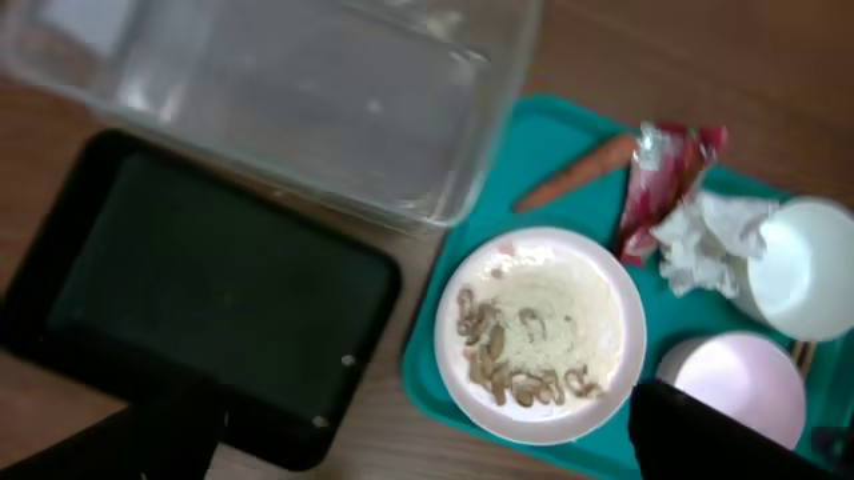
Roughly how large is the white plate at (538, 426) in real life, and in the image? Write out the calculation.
True span ~ 18.7 cm
Edge pixels: (540, 228), (540, 444)
Span in the image = 444 - 228 = 216 px
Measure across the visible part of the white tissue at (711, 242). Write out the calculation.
True span ~ 8.1 cm
Edge pixels: (706, 288), (718, 195)
Span in the image = sqrt((718 - 706)**2 + (288 - 195)**2) = 94 px
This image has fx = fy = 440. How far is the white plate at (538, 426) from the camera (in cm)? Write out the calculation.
Distance = focal length * true span / span in the image = 440 * 18.7 / 216 = 38.1 cm
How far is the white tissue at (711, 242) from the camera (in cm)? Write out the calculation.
Distance = focal length * true span / span in the image = 440 * 8.1 / 94 = 37.9 cm
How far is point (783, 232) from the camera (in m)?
0.39
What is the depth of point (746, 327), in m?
0.41
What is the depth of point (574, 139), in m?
0.40
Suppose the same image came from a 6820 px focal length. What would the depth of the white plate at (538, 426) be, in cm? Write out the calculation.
Distance = focal length * true span / span in the image = 6820 * 18.7 / 216 = 590.4 cm
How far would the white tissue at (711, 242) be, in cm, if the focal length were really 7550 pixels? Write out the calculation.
Distance = focal length * true span / span in the image = 7550 * 8.1 / 94 = 650.6 cm
